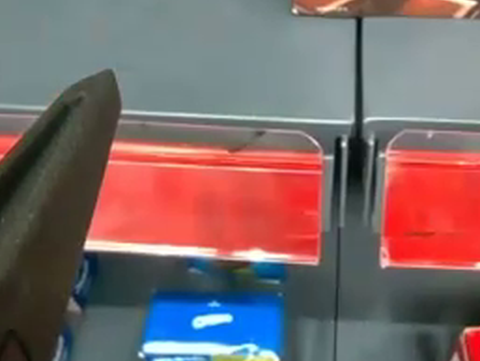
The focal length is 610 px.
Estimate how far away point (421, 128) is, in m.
0.194
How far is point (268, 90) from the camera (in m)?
0.202
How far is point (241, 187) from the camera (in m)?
0.196
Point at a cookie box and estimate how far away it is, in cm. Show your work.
Pixel: (211, 352)
Edges: (141, 349), (281, 349)
Apparent span = 281 − 141 = 140 px
Physical span ≈ 9.9 cm
Distance from the camera = focal length × physical span ÷ apparent span = 610 × 9.9 ÷ 140 = 43.1 cm
